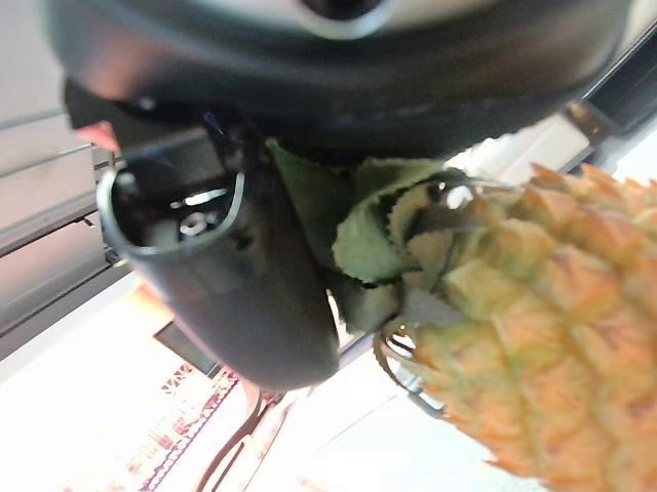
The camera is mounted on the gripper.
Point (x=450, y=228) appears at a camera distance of 0.08 meters.
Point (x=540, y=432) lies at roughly 0.07 meters from the camera.
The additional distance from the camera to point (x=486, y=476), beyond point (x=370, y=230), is 0.12 meters.
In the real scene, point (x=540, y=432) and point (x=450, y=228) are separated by 0.05 meters, point to point.
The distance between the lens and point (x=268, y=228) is 0.06 meters.
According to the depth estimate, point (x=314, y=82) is 0.05 meters from the camera.
